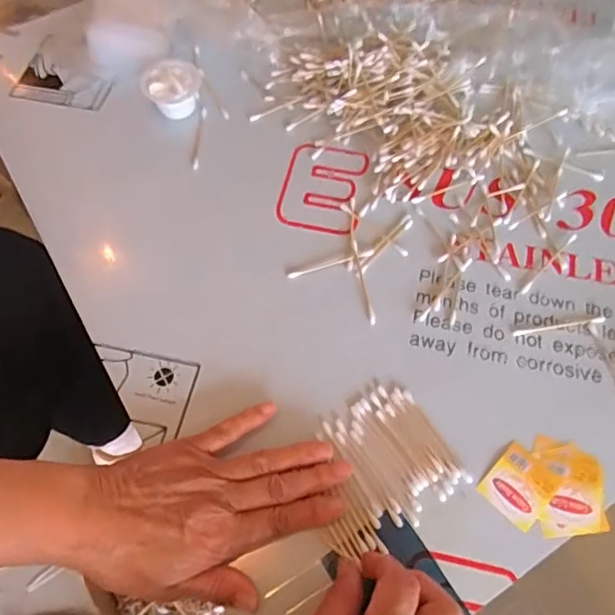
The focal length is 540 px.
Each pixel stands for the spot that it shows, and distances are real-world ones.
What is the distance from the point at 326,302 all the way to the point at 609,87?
322mm

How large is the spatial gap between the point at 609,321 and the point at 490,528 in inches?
7.25

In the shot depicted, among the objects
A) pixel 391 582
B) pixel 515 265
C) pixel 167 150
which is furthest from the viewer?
pixel 167 150

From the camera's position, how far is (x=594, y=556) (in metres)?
0.341

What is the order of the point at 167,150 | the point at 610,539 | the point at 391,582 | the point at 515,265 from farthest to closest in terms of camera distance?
the point at 167,150 → the point at 515,265 → the point at 610,539 → the point at 391,582

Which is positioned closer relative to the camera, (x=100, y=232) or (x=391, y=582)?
(x=391, y=582)

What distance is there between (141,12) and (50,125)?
133 millimetres

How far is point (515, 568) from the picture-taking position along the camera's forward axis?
1.114ft

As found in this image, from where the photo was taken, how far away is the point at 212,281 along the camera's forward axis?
430mm

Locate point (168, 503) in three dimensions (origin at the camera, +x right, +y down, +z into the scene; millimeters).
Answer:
(-82, 116, 323)

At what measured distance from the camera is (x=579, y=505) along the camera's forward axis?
1.160 feet

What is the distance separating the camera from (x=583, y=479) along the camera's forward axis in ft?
1.181

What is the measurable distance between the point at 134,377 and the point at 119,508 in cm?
10.7

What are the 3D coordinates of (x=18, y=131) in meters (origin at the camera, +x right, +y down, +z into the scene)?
(-0.269, -0.164, 0.507)

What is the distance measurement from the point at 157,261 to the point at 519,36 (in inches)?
15.54

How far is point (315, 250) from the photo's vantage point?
17.42 inches

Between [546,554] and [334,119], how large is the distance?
1.244 ft

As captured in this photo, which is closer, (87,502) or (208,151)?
(87,502)

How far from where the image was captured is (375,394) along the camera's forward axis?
0.387 meters

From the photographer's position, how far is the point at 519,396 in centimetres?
38.8

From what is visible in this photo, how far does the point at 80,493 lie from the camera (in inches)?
12.13

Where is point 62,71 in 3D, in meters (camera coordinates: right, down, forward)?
(-0.235, -0.226, 0.523)

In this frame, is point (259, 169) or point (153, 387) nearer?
point (153, 387)
